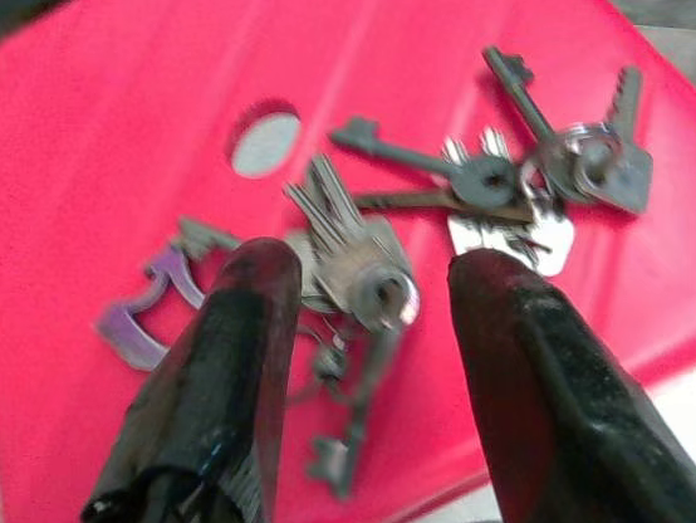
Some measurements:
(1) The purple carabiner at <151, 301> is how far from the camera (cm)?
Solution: Measured from the camera, the purple carabiner at <151, 301> is 16.5 centimetres away.
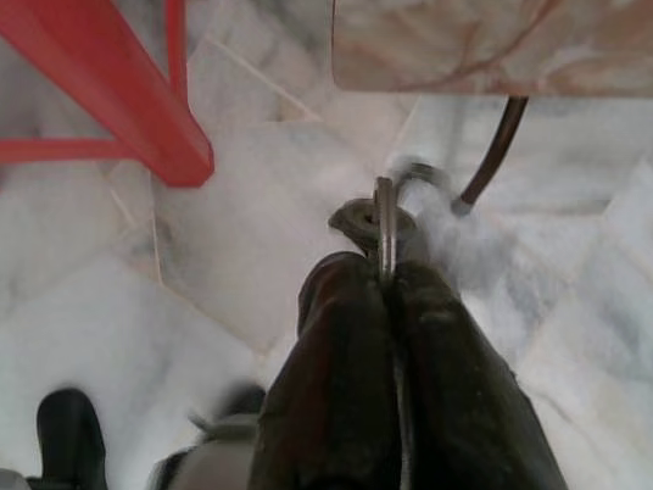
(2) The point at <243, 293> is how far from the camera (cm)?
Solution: Measured from the camera, the point at <243, 293> is 65.8 centimetres away.
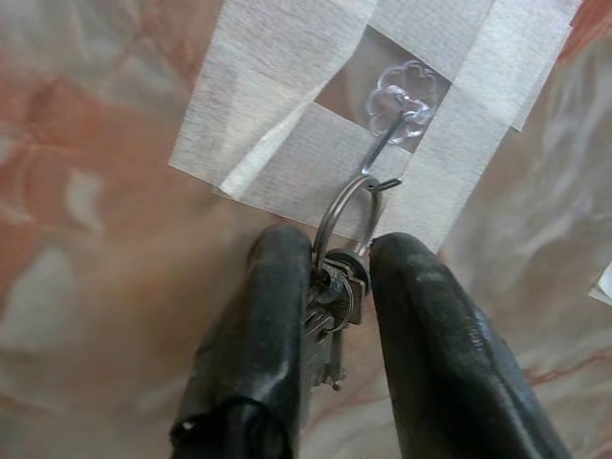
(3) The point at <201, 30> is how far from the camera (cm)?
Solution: Measured from the camera, the point at <201, 30> is 9.4 centimetres away.
